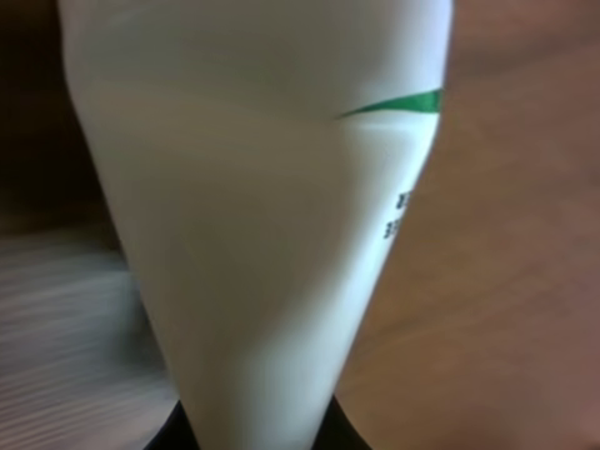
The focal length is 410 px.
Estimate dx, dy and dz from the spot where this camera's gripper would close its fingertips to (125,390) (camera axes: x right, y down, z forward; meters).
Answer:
(-0.043, 0.016, 0.024)

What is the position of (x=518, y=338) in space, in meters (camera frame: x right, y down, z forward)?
(0.104, 0.054, 0.205)

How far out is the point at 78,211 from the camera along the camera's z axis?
0.09 metres

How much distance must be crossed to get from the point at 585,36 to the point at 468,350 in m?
0.13

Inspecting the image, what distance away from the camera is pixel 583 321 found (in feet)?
0.74

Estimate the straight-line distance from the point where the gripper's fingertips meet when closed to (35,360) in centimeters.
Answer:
6.1

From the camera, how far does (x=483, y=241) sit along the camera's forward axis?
161 mm

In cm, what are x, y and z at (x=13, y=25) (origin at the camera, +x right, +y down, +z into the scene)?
(-5.4, -3.7, 7.0)

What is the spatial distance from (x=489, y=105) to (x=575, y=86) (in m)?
0.04

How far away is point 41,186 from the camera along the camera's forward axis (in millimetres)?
84

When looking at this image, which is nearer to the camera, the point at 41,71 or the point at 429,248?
the point at 41,71

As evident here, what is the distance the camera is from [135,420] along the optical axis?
0.413 ft

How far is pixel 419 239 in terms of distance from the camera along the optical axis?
0.14m

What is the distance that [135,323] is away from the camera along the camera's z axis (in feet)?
0.36

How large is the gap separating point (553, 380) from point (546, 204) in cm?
13.2

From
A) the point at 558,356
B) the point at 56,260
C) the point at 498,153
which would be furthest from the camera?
the point at 558,356

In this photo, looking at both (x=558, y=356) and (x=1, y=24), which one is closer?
(x=1, y=24)

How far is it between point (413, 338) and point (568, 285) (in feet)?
0.29

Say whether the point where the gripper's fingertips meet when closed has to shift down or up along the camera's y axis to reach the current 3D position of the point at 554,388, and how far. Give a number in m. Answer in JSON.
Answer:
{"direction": "down", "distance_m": 0.060}

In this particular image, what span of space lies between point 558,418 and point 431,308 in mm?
177

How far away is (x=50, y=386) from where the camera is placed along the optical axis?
0.256 feet

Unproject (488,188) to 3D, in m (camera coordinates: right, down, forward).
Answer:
(0.065, -0.013, 0.148)

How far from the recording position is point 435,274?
6.19 inches

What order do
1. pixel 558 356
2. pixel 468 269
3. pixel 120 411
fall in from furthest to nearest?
pixel 558 356, pixel 468 269, pixel 120 411

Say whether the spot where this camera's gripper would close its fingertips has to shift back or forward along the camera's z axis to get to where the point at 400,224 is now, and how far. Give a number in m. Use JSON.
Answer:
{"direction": "forward", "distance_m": 0.042}

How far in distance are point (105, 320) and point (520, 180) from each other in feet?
0.48
